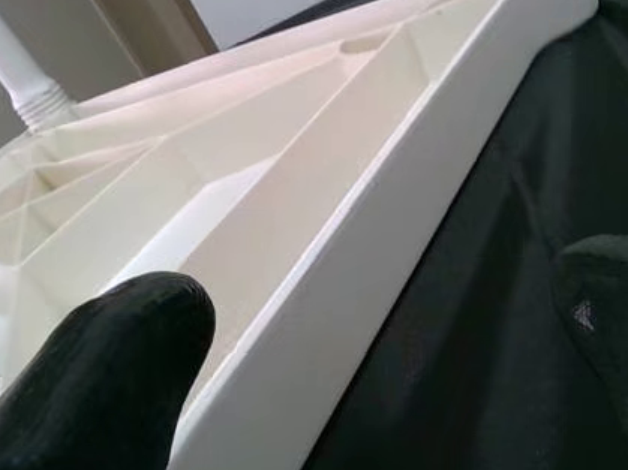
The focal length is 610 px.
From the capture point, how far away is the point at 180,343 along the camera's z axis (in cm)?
8.7

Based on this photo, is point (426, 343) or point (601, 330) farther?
point (426, 343)

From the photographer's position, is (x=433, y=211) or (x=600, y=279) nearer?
(x=600, y=279)

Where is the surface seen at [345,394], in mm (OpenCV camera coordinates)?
(9, 47, 178)

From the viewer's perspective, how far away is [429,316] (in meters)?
0.19

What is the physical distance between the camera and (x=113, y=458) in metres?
0.07

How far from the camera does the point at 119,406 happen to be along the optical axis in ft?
0.23

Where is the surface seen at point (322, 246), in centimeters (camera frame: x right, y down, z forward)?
(0.3, 0.3, 16.1)

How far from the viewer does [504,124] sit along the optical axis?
0.26 metres

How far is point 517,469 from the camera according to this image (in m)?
0.13

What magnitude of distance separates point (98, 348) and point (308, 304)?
0.299 ft

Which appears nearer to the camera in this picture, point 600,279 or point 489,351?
point 600,279

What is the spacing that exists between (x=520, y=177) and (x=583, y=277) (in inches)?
5.61

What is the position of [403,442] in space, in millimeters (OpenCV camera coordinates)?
(23, 53, 155)

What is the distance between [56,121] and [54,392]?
1.847 feet

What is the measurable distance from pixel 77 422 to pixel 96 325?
0.01 meters

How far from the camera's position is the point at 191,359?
91 millimetres

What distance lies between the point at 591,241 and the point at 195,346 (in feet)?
0.21

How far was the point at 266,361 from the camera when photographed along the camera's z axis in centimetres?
14.5

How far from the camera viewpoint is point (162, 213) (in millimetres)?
327
